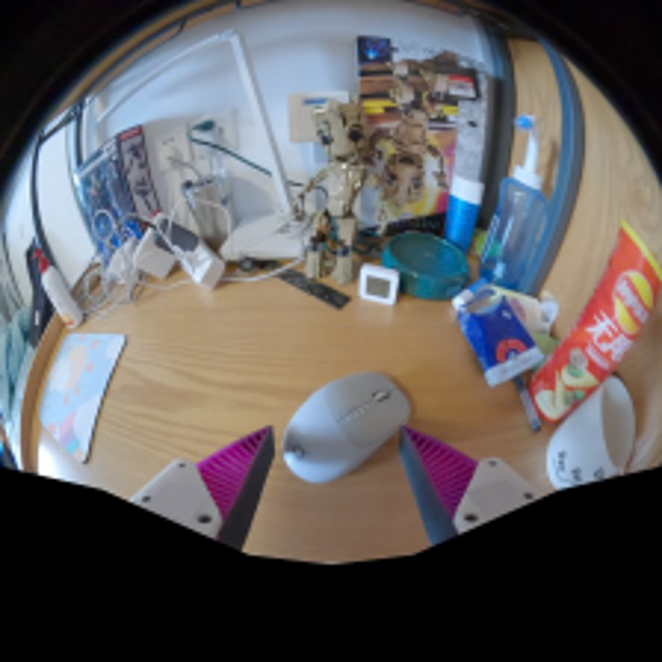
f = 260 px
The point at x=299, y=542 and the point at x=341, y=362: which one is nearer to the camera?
The point at x=299, y=542.
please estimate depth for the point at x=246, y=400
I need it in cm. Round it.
23 centimeters.
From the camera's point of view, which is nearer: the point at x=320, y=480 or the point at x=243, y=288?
The point at x=320, y=480.
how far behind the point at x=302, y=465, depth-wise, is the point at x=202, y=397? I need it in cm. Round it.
6 centimeters.
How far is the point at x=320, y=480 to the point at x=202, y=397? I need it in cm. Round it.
14 centimeters.
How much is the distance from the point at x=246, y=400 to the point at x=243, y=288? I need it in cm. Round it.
17 centimeters.
